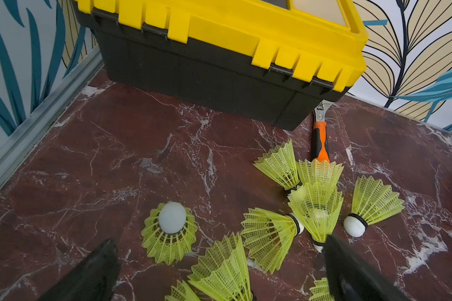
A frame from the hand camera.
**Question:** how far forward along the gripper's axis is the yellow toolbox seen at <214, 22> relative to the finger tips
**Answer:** Around 190mm

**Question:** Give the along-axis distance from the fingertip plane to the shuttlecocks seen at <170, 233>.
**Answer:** Around 70mm

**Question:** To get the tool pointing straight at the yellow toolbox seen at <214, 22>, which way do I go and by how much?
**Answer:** 7mm to the left, then 80mm up

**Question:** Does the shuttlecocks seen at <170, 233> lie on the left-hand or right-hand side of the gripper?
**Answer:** Left

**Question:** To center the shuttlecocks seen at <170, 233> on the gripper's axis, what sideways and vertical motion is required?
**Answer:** 47mm to the left, then 82mm down

